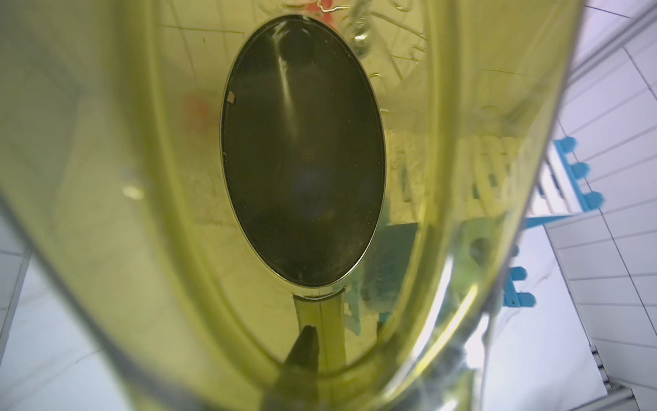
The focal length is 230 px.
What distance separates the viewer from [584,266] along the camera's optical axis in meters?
0.588

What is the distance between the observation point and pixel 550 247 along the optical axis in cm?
63.8

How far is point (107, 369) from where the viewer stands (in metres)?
0.350

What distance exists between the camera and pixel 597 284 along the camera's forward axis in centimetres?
56.4

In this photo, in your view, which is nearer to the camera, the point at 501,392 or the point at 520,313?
the point at 501,392

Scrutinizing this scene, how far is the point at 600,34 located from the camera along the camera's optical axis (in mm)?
530

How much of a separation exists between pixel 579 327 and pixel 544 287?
0.395 ft

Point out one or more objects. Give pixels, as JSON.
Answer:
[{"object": "olive-yellow watering can", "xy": [149, 177]}, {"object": "pale mint can", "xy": [465, 231]}, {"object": "teal can", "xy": [387, 263]}, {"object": "shelf rack", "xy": [576, 174]}]

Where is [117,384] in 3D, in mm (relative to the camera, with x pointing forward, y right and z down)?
(347, -329, 254)

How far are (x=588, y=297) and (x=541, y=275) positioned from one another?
0.380 feet

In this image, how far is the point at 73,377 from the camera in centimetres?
33.8

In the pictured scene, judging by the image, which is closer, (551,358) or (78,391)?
(78,391)

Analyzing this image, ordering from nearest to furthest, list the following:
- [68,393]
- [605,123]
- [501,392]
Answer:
1. [68,393]
2. [501,392]
3. [605,123]

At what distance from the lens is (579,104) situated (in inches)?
22.90

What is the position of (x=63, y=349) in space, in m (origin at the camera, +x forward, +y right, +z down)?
(0.344, -0.408, 0.203)

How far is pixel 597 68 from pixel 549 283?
0.504m

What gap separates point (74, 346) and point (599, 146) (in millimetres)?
1110

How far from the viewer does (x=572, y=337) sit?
563 millimetres
